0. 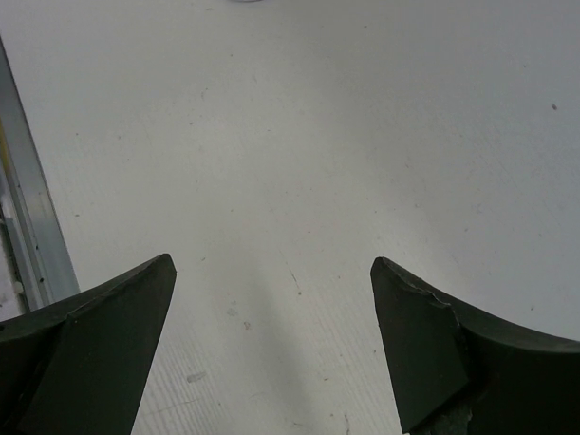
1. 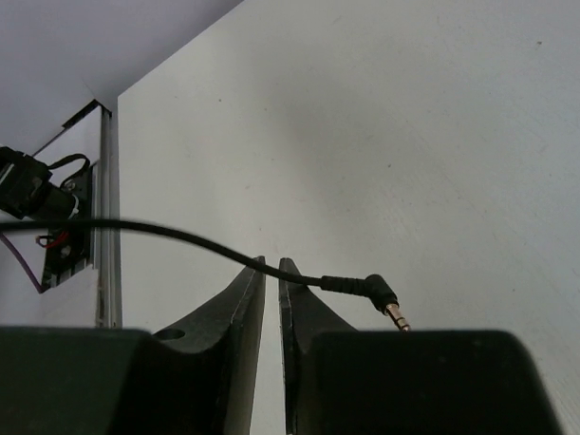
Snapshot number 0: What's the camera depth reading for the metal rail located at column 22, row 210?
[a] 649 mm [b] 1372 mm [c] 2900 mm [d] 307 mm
[d] 307 mm
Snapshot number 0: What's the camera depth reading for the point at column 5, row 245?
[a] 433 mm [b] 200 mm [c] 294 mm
[c] 294 mm
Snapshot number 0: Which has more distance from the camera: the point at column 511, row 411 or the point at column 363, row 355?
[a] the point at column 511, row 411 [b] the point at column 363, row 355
[b] the point at column 363, row 355
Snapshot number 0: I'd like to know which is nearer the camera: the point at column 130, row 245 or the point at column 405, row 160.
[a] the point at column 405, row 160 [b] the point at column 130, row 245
[b] the point at column 130, row 245
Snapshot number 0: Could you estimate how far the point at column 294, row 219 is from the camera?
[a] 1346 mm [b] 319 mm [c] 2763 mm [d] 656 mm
[b] 319 mm
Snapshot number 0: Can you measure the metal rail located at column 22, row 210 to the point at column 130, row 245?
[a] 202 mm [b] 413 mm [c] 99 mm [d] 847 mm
[c] 99 mm
